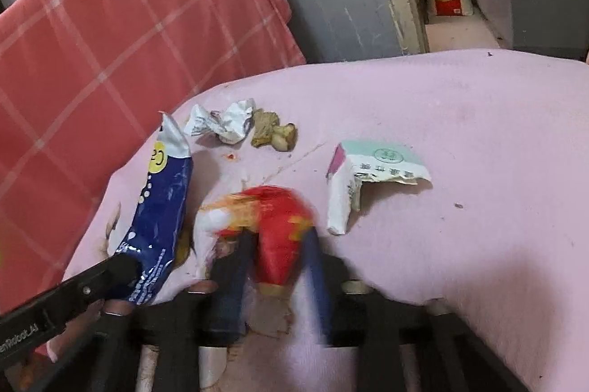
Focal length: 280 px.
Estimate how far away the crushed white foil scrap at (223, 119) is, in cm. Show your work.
Actual size ≈ 5.1 cm
Edge pixels: (189, 113), (251, 124)
Size in pixels = sqrt((251 - 189)^2 + (124 - 113)^2) = 63 px
Distance from the camera = focal length * actual size / size in pixels = 280 * 5.1 / 63 = 22.7 cm
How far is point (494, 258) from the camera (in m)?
0.076
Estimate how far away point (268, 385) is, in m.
0.080
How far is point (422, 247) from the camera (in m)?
0.096
